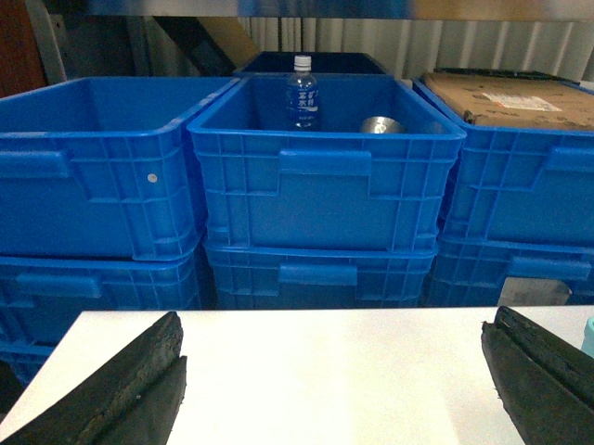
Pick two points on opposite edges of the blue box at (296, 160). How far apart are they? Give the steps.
Real size ~ 29.1 cm
Endpoints: (199, 158), (451, 165)
Size in the image = sqrt((451 - 199)**2 + (165 - 158)**2) = 252 px
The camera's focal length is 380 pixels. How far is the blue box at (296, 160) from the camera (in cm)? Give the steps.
Distance = focal length * real size / size in the image = 380 * 29.1 / 252 = 43.9 cm
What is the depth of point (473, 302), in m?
0.58
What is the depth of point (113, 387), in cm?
7.0
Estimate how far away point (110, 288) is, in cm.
48.4
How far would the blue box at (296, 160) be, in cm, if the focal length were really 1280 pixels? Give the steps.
Distance = focal length * real size / size in the image = 1280 * 29.1 / 252 = 147.8 cm
